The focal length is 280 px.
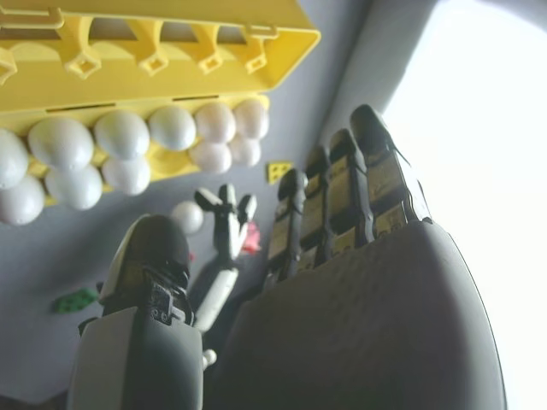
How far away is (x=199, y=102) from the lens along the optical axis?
24.7 centimetres

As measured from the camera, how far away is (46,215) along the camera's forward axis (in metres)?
0.262

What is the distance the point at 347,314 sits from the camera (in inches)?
2.57

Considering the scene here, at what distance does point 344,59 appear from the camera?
368 millimetres

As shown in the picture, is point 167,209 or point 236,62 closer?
point 236,62

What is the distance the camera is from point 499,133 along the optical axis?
297 millimetres

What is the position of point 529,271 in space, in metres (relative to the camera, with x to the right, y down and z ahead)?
(0.306, 0.075, 0.349)

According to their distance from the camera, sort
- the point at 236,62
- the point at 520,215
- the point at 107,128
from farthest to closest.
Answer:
the point at 520,215 → the point at 236,62 → the point at 107,128

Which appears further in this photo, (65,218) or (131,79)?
(65,218)

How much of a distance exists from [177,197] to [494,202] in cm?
39.6

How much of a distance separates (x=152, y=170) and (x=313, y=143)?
0.901ft

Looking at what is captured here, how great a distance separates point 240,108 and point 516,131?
11.32 inches

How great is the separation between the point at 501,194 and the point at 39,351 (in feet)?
2.202

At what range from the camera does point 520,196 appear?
316 millimetres

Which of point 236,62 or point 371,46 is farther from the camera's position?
point 371,46

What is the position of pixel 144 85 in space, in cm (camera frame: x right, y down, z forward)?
(-11.0, -9.7, 21.0)

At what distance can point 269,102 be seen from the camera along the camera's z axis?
0.338m

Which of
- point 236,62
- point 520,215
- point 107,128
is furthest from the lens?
point 520,215

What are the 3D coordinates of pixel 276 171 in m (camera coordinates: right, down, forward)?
(-0.022, -0.067, 0.447)

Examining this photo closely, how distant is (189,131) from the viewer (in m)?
0.235

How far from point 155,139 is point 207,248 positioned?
288mm

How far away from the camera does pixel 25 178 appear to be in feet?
0.638

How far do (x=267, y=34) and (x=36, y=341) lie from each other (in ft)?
1.629
